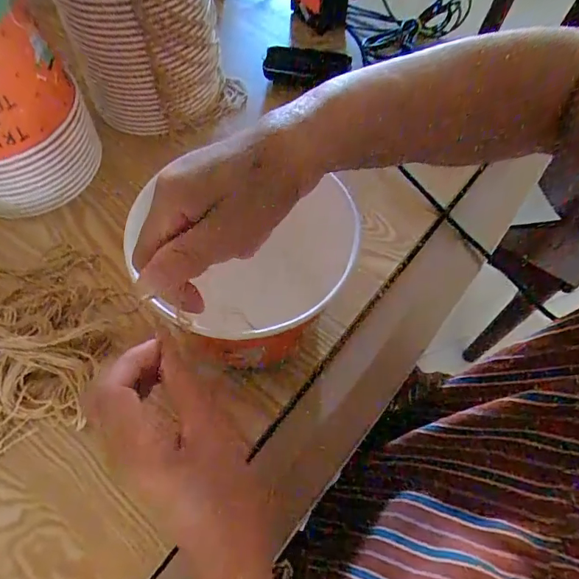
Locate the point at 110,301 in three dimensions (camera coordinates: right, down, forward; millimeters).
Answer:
(-175, 11, 427)

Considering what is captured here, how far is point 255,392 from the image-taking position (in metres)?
0.402

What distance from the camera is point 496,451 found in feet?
1.111

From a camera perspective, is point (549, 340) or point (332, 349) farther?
point (332, 349)

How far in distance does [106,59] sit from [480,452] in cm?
50.1

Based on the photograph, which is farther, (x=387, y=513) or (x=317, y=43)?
(x=317, y=43)

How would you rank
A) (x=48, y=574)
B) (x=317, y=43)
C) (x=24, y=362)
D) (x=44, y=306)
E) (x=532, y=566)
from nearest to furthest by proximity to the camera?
(x=532, y=566) < (x=48, y=574) < (x=24, y=362) < (x=44, y=306) < (x=317, y=43)

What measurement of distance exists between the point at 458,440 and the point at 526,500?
0.067 m

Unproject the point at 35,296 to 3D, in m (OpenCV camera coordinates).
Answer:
(-0.248, 0.006, 0.419)

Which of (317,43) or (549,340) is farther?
(317,43)

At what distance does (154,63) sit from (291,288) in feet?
0.938

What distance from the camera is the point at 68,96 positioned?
1.441 ft

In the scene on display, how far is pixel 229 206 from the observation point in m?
0.237

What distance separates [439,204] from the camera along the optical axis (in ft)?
1.662

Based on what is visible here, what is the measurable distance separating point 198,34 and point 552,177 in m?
0.365

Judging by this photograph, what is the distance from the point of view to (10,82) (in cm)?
36.9

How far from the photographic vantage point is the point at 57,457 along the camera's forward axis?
36.2cm

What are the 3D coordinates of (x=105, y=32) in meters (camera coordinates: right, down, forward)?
(-0.185, -0.259, 0.429)

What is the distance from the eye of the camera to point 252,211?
0.798 ft

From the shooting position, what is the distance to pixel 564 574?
0.782 ft

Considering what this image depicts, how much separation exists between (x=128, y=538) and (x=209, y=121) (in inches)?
17.65

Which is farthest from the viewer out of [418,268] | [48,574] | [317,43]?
[317,43]

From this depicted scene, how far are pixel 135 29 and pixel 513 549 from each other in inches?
20.03
